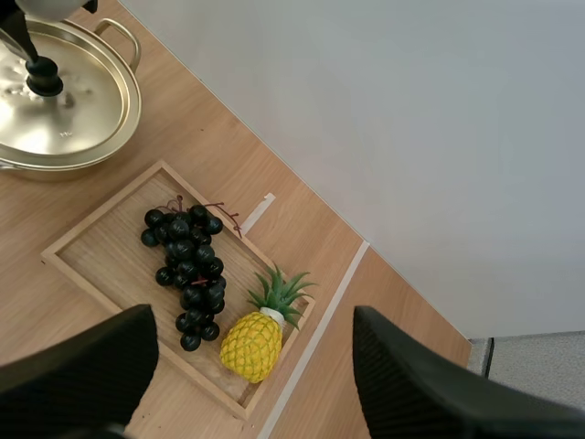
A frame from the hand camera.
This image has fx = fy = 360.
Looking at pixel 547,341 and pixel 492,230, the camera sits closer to pixel 492,230.
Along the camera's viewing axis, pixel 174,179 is 16.4 inches out.
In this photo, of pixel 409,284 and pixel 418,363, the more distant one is pixel 409,284.
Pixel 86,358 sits 3.1 inches from the camera.
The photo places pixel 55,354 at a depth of 3.0 inches.
